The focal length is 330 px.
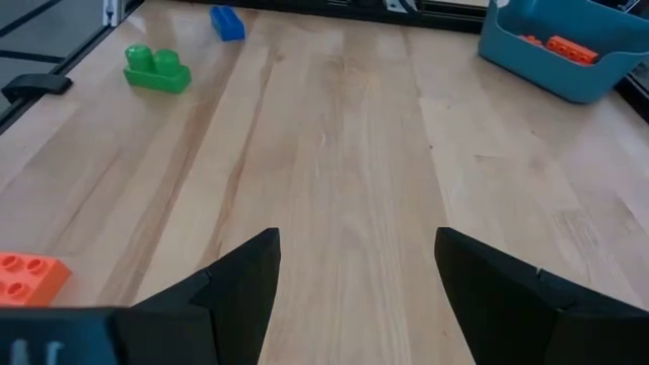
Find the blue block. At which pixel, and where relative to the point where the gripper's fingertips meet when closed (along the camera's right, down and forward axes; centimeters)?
(225, 23), offset (-14.8, -23.9, 33.8)

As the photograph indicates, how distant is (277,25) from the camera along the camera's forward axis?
0.51 meters

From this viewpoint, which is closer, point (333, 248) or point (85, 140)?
point (333, 248)

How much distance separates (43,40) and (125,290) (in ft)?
6.34

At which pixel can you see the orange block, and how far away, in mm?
(24, 276), 203 mm

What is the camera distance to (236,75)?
40.6 cm

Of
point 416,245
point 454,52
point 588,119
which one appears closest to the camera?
point 416,245

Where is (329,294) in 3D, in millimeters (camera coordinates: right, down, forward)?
(2, 78, 232)

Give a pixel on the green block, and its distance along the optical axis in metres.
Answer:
[157,67], 0.351 metres

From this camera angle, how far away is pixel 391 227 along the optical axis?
10.85 inches

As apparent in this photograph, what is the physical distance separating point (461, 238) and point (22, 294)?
248 mm

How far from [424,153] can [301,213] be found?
149mm

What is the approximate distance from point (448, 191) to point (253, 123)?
210 mm

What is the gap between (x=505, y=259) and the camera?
0.08 metres

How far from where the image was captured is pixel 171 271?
0.23 meters

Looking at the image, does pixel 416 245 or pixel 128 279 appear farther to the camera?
pixel 416 245

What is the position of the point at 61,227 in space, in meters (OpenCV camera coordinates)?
(-0.203, 0.033, 0.248)

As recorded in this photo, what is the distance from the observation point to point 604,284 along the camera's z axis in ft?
0.84

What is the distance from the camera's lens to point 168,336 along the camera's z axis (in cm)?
4.5

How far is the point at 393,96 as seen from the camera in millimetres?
404
